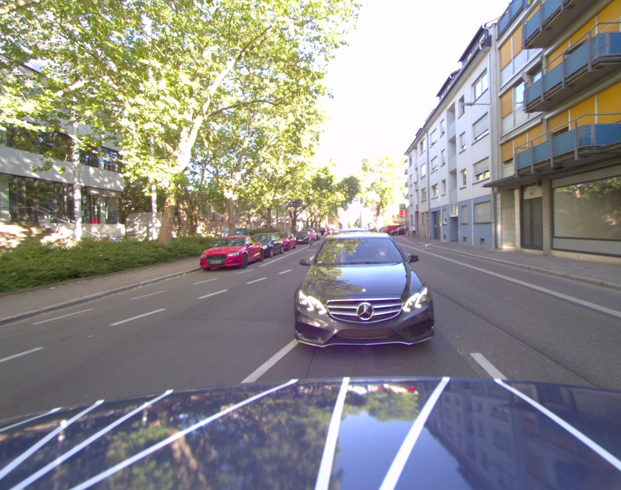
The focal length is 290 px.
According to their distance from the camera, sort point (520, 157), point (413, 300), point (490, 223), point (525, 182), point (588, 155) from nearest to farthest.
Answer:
1. point (413, 300)
2. point (588, 155)
3. point (520, 157)
4. point (525, 182)
5. point (490, 223)

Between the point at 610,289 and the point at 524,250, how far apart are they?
7.93 metres

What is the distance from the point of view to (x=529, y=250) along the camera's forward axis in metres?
13.1

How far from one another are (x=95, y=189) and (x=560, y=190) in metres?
33.0

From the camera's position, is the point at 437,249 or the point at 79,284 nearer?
the point at 79,284

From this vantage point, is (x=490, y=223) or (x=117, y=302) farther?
(x=490, y=223)

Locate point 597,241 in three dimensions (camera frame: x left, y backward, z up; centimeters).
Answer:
(-1024, -922, 9)

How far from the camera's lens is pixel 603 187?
10.2m

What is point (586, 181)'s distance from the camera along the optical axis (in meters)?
9.56

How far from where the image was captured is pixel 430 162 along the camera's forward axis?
99.2ft

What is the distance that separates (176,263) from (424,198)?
28.8 meters

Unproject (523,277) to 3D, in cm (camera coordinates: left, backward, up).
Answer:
(-700, -886, -107)

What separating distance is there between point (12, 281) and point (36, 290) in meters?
0.56

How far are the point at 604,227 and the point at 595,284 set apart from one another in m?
6.80

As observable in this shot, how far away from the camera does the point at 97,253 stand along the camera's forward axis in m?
12.6

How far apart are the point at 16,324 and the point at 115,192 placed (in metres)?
26.3

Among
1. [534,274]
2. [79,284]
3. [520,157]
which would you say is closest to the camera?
[534,274]

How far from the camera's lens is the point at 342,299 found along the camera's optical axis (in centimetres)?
355

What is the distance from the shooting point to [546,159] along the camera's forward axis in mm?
9655

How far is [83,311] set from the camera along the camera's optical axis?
779 cm

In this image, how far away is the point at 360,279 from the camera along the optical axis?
4.24m

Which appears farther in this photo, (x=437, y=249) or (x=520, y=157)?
(x=437, y=249)

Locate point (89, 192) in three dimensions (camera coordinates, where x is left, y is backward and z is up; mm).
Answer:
(17927, -26807, 4421)
